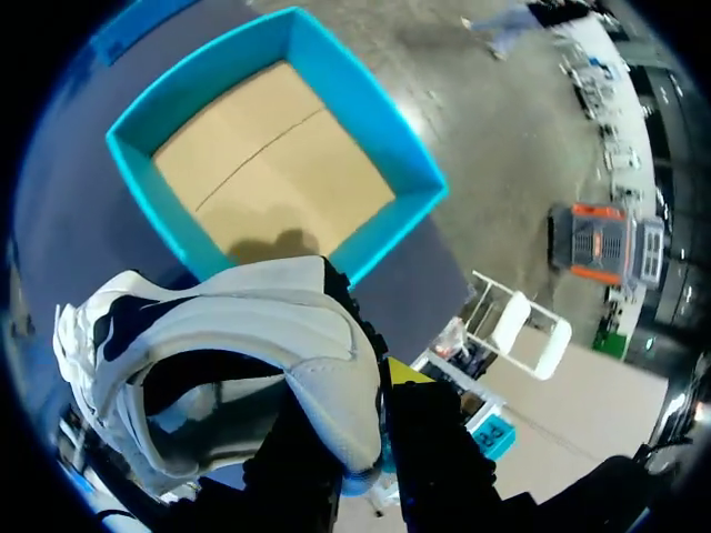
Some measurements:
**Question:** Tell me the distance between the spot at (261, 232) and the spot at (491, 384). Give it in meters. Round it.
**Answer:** 2.0m

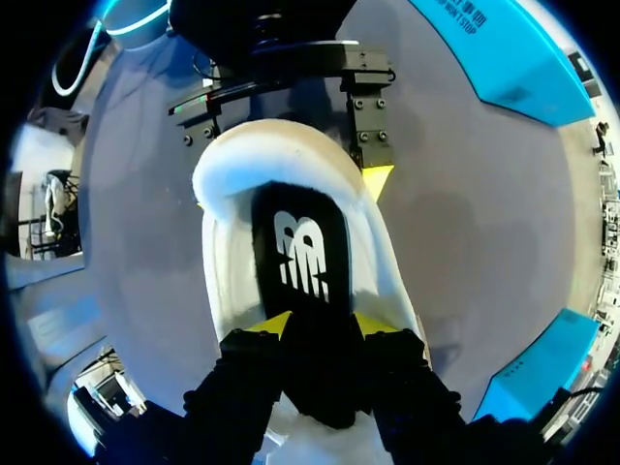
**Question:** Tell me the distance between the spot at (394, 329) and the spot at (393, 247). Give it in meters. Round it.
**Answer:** 0.1m

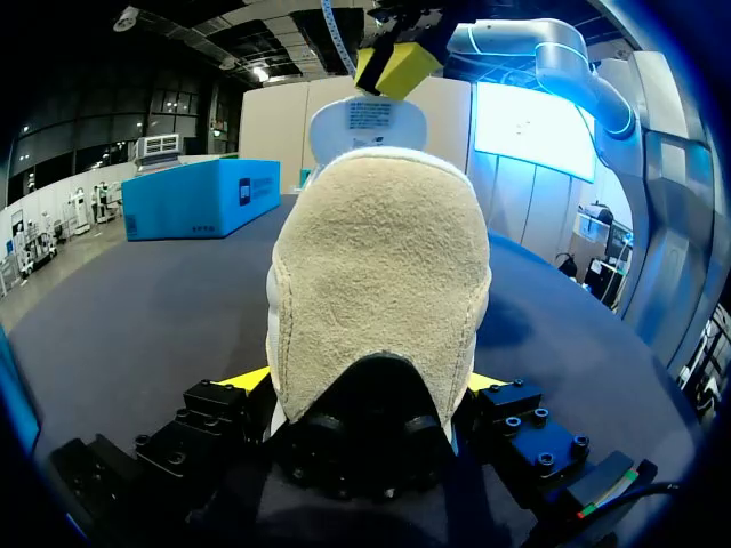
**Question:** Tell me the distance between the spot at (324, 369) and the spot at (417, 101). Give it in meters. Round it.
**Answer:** 2.4m

